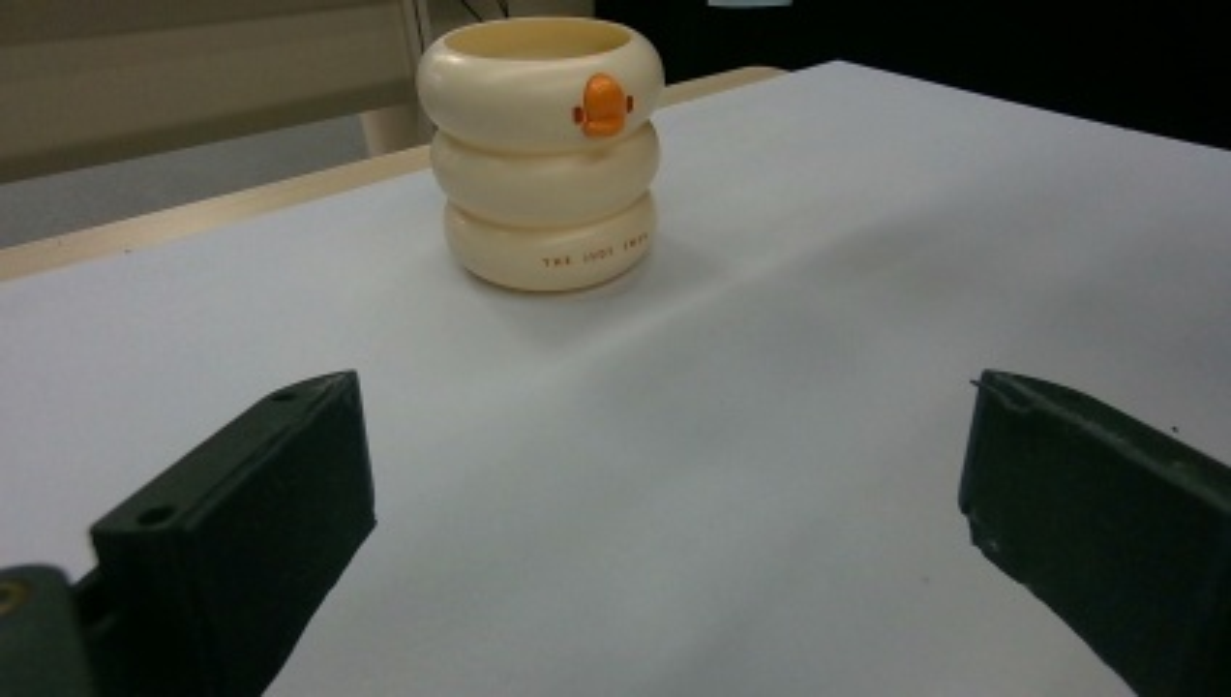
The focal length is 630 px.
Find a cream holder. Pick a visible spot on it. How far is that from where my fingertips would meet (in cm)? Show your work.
Where the fingertips would meet: at (668, 390), depth ≈ 11.4 cm
Cream holder: at (541, 88), depth ≈ 23.2 cm
Ahead = object depth − fingertip depth = 23.2 − 11.4 = 11.8 cm
Right of the fingertips ≈ -3.7 cm
Down from the fingertips ≈ -10.3 cm
Straight-line distance = √(ahead² + right² + down²) = √(11.8² + (-3.7)² + (-10.3)²) = 16.1 cm
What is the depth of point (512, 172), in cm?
25.4
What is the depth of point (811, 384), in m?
0.243
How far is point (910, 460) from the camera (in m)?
0.214
